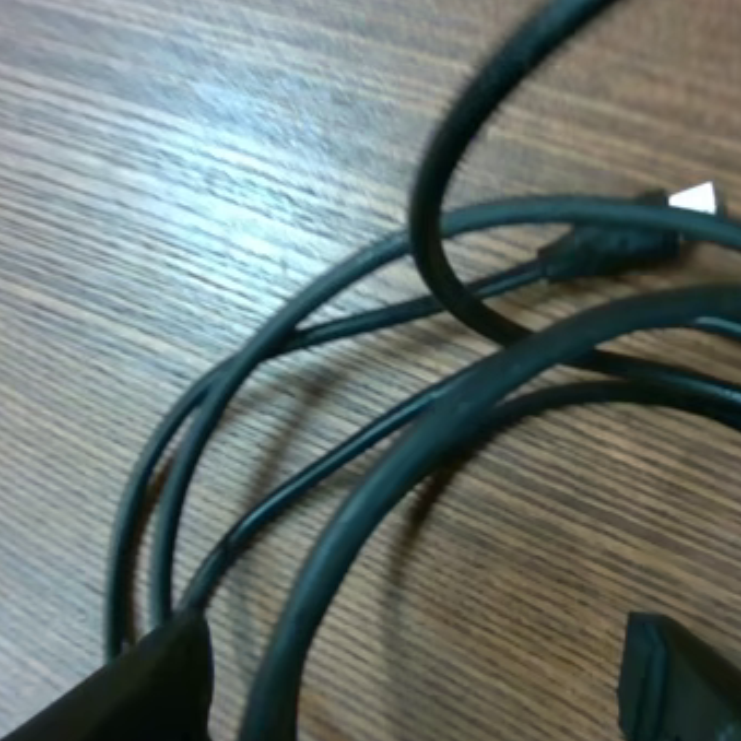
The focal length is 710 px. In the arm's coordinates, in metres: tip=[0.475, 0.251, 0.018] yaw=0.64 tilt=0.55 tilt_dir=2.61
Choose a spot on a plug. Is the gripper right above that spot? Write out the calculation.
Plug: pixel (597, 250)
Going straight down, the gripper lands at: (463, 605)
Gap right in the picture ≈ 0.023 m
Gap up in the picture ≈ 0.059 m
Picture right, in the arm's axes = (cos(yaw), sin(yaw)) = (cos(0.64), sin(0.64)) = (0.802, 0.597)
Picture up, in the arm's axes = (-sin(yaw), cos(yaw)) = (-0.597, 0.802)
Move = gap right * picture right + gap up * picture up = 0.023 * (0.802, 0.597) + 0.059 * (-0.597, 0.802) = (-0.017, 0.061) m
Target = tip + move = (0.475, 0.251) + (-0.017, 0.061) = (0.458, 0.312) m
Distance to move = sqrt((-0.017)^2 + 0.061^2) = 0.063 m
Lined up (within 0.02 m)? 0.063 >= 0.02, so no
